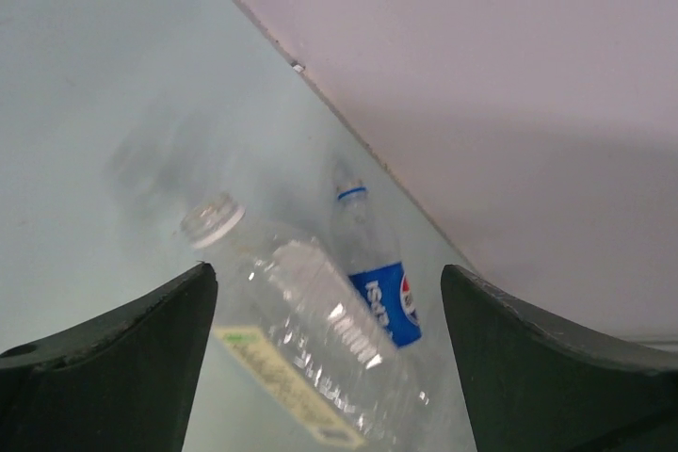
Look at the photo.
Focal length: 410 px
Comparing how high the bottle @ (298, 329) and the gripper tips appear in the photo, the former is lower.
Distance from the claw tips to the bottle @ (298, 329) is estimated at 4.9 in.
